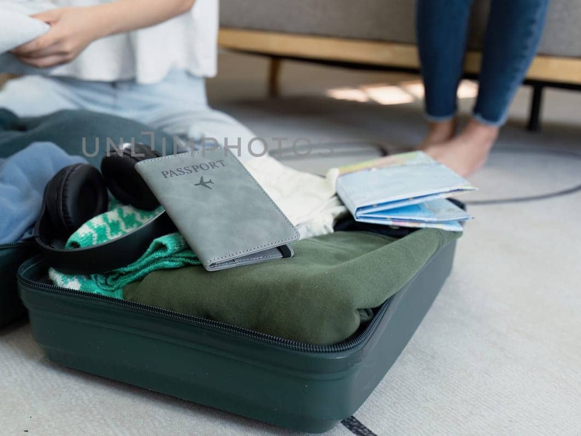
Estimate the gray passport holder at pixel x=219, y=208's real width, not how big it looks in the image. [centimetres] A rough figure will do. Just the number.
9
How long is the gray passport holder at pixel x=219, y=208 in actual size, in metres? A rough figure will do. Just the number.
0.16
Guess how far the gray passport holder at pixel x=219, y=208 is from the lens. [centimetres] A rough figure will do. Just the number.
108
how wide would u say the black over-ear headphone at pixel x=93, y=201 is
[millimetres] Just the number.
151
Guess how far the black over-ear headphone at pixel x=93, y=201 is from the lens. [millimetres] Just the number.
1169
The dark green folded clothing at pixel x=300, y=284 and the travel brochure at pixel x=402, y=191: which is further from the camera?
travel brochure
